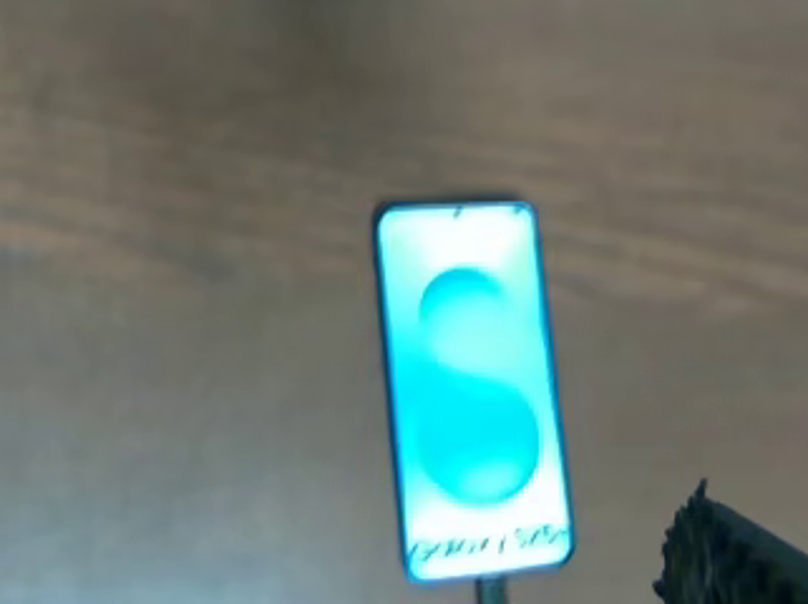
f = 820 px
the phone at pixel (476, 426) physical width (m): 0.07
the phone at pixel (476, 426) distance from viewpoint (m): 0.35
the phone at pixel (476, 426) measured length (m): 0.16
